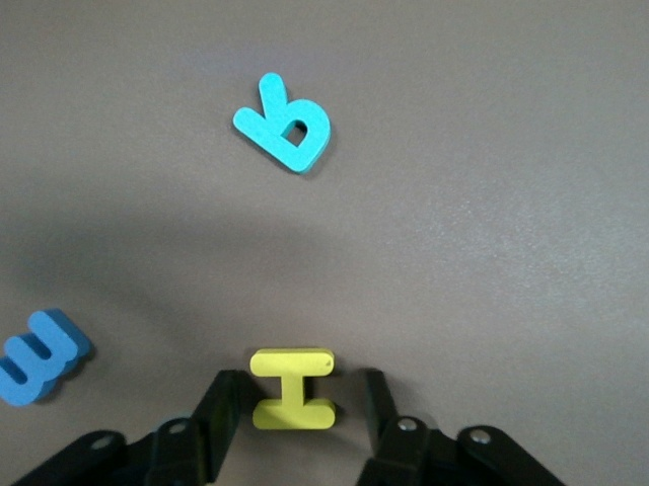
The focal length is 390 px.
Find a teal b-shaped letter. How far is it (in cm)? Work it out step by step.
Location: (283, 124)
Edge pixels: (262, 106), (323, 151)
Size in the image = sqrt((323 - 262)^2 + (151 - 106)^2) = 76 px
True size: about 2.9 cm
Depth = focal length * true size / size in the image = 390 * 2.9 / 76 = 14.9 cm
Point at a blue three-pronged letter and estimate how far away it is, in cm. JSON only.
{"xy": [40, 355], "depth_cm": 15.1}
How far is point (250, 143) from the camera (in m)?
0.16
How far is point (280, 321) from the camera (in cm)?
15.6
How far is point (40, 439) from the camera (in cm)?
16.0
